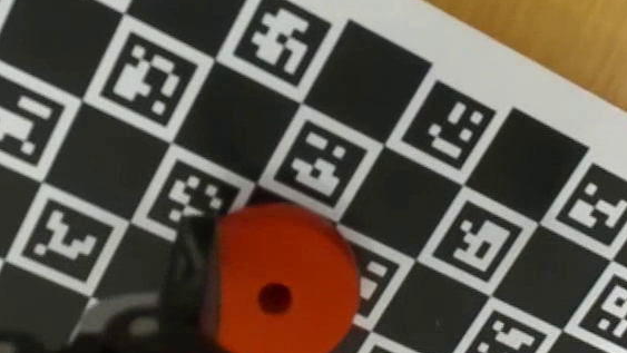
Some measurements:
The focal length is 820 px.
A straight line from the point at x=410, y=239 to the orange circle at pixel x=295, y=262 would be 28 millimeters long.
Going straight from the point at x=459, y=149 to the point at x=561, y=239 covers 33 millimeters.
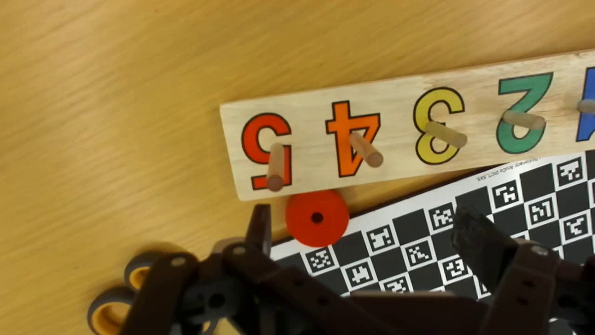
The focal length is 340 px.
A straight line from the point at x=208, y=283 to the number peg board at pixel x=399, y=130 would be 120 millimeters long.
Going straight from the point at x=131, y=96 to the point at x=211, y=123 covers 42 millimeters.
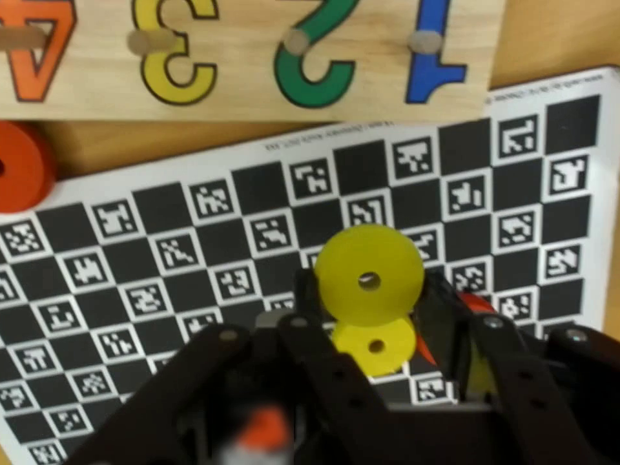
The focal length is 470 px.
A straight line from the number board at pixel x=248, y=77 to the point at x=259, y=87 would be 5 millimeters long.
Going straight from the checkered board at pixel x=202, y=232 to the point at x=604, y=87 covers 160 millimeters.
